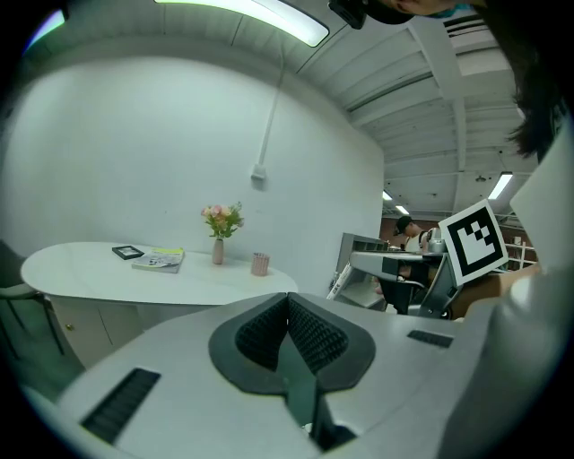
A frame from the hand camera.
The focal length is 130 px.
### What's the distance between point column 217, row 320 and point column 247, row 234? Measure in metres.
approximately 0.895 m

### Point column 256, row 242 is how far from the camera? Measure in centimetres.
approximately 96.5 cm

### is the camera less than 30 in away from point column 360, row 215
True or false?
false

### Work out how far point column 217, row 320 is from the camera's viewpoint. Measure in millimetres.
approximately 63 mm

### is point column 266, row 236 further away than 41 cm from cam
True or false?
true

